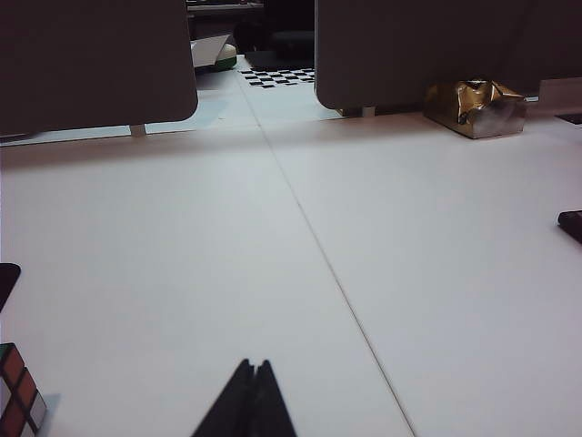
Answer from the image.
The surface at (299, 402) and the surface at (221, 102) sit about 72 cm from each other.
From the surface at (511, 372) to the surface at (342, 230) it is 20 cm.
Measured in 3D, the distance from the surface at (544, 228) to the surface at (416, 76) is 40 cm.
Looking through the camera, the surface at (416, 76) is about 73 cm away.
From the viewpoint of this photo, the surface at (544, 228) is 43 cm away.
From where the picture was taken, the surface at (299, 402) is about 26 cm away.
The surface at (221, 102) lies at roughly 86 cm from the camera.
Measured from the camera, the surface at (342, 230) is 43 cm away.
